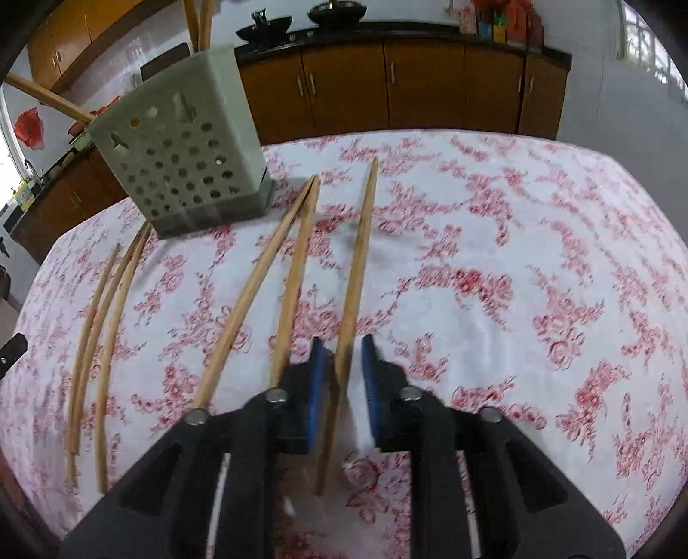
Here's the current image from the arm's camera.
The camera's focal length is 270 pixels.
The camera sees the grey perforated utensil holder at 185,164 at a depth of 15.8 centimetres.
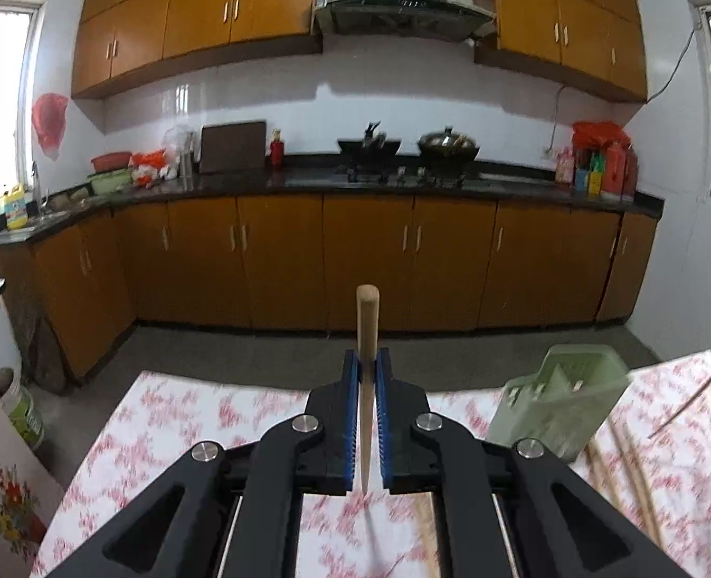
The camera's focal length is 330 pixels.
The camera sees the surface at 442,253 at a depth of 138.0 centimetres.
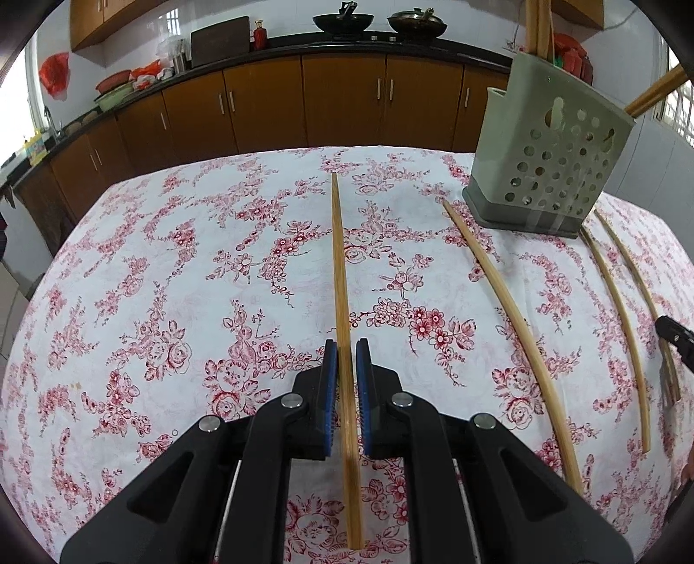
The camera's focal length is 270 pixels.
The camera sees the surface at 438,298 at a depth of 14.9 centimetres.
